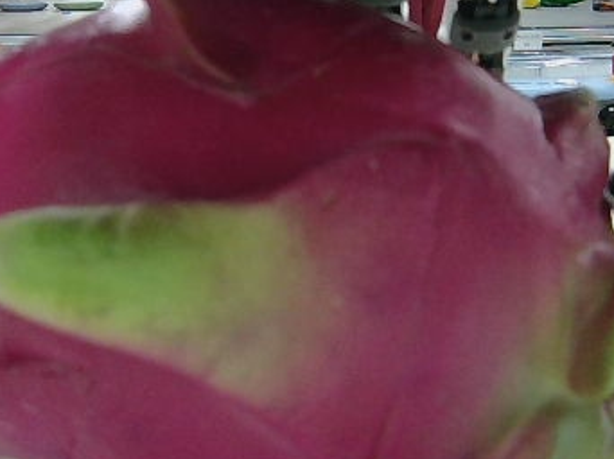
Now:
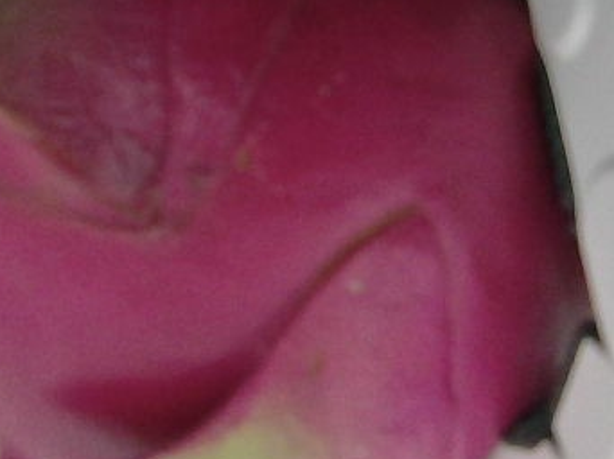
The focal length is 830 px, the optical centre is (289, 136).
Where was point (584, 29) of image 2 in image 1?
moved
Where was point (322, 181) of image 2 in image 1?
moved
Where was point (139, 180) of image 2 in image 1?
moved
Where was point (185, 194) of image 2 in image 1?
moved
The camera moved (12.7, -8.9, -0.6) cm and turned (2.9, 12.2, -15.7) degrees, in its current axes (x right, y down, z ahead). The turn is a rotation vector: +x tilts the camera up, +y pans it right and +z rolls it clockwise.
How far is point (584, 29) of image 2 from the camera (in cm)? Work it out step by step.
Match in image 1: it moved, so can't triangulate
Estimated depth ≈ 7.8 cm
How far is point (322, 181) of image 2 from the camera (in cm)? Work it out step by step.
Match in image 1: it moved, so can't triangulate
Estimated depth ≈ 8.4 cm
